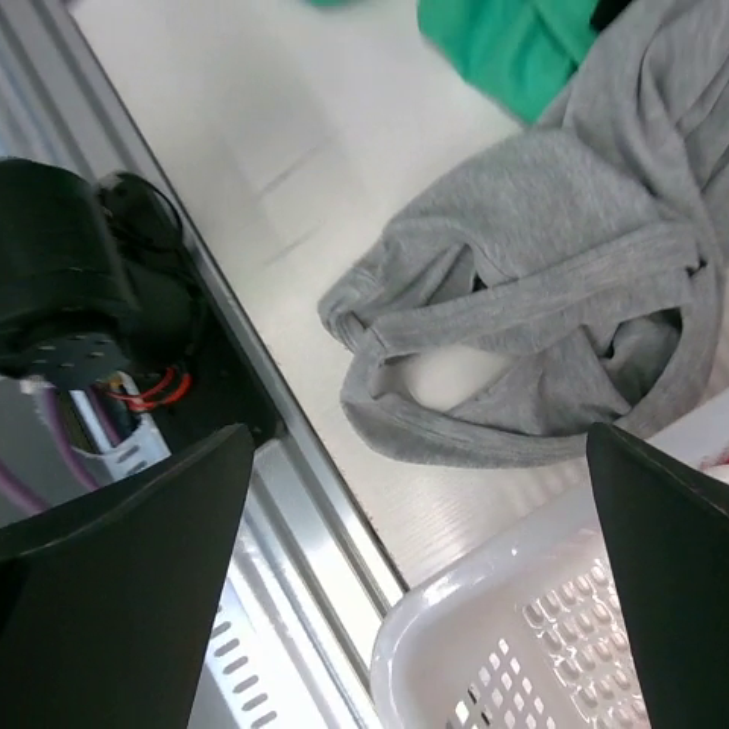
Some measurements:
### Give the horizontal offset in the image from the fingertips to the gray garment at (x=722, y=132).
I need to move sideways to line up with the gray garment at (x=722, y=132), and the move is 13.6 cm to the right.

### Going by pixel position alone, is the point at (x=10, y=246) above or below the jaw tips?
In the camera image, the point at (x=10, y=246) is above the jaw tips.

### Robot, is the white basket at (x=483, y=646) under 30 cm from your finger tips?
Yep

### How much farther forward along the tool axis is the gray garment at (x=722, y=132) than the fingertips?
The forward distance from the fingertips along the approach axis to the gray garment at (x=722, y=132) is 17.1 cm.

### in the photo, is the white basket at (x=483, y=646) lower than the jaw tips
Yep.

